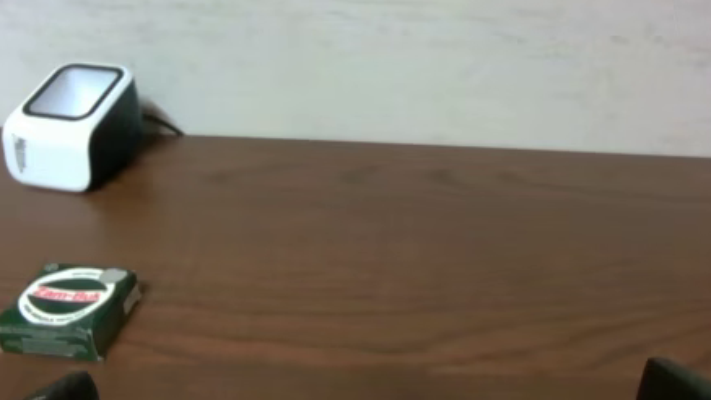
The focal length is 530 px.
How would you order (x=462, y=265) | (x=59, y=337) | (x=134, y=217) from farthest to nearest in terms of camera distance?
1. (x=134, y=217)
2. (x=462, y=265)
3. (x=59, y=337)

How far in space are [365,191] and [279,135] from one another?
15.6 cm

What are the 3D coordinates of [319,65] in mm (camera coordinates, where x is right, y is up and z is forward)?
(-39, 146, 582)

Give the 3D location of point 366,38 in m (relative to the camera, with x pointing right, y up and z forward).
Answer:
(0.012, 0.171, 0.567)

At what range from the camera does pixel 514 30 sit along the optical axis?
22.15 inches

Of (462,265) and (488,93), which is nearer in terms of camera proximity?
(462,265)

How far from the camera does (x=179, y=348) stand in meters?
0.325

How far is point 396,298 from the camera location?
0.377 meters

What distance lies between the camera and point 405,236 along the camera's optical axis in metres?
0.450

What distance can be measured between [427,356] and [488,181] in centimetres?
26.6

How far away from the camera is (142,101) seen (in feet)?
1.968

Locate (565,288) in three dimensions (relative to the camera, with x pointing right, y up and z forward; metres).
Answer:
(0.159, -0.067, 0.396)

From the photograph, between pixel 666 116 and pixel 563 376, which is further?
pixel 666 116

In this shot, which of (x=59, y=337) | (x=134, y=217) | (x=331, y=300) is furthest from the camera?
(x=134, y=217)

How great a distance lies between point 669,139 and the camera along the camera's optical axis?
24.38 inches

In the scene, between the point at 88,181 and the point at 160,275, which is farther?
the point at 88,181

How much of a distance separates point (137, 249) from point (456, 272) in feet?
0.826

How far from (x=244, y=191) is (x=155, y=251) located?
0.384 feet

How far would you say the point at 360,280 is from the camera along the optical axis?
0.395m

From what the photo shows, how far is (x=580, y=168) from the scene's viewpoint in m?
0.586

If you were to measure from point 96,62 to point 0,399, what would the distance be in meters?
0.401

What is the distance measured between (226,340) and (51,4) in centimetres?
43.3

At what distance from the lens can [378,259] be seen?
41.9cm
